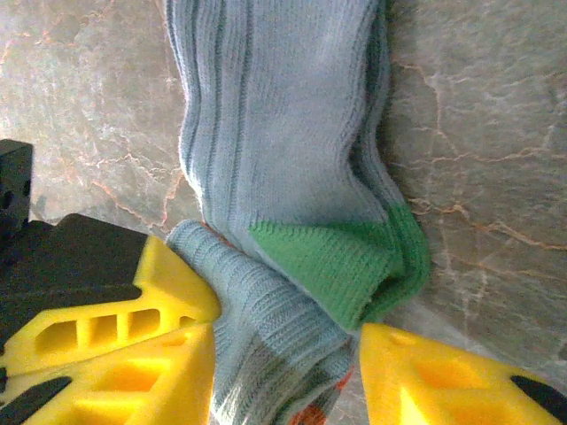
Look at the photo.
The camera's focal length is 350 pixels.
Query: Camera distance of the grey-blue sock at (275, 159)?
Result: 11.3 centimeters
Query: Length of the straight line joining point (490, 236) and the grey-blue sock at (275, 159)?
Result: 6.5 centimeters
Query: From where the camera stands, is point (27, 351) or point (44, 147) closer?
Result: Point (27, 351)
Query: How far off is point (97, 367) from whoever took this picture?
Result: 6.8 centimeters
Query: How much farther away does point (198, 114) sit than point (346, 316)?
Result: 3.3 centimeters
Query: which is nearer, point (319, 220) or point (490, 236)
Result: Point (490, 236)
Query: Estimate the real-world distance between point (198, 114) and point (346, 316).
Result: 8.8 centimeters
